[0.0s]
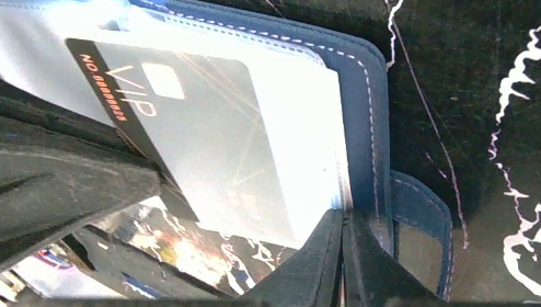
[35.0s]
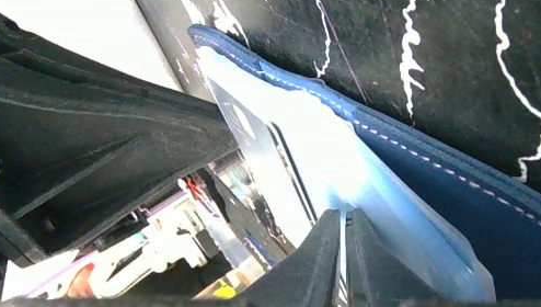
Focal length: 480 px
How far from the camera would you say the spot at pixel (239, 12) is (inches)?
5.6 inches
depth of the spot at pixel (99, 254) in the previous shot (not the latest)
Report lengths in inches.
16.7 inches
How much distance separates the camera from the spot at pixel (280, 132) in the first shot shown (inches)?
4.9 inches
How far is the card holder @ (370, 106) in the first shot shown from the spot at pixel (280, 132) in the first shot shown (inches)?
1.1 inches
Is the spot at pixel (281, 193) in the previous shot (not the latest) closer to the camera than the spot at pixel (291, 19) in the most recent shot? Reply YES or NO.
NO
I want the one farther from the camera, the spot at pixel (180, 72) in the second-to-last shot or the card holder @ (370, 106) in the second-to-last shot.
the spot at pixel (180, 72) in the second-to-last shot
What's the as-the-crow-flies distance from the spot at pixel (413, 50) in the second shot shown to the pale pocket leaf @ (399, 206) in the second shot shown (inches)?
1.7 inches
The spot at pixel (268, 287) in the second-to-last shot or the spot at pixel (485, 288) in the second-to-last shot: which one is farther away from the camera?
the spot at pixel (485, 288) in the second-to-last shot
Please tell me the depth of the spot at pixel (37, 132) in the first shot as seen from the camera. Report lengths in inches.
5.7 inches
